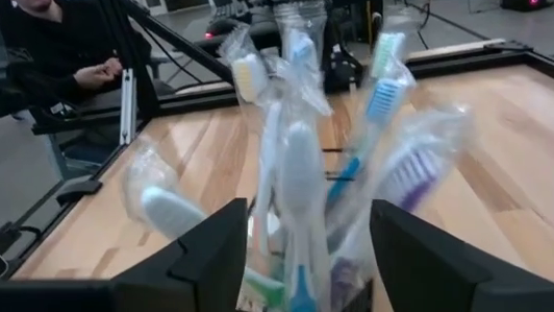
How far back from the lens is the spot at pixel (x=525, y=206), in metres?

0.318 m.

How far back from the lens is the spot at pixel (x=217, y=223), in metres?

0.085 m.

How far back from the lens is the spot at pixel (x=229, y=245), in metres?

0.082 m.

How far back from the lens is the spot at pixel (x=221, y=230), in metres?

0.081 m.

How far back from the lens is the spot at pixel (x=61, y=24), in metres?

1.345 m.

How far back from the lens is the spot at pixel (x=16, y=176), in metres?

2.575 m.

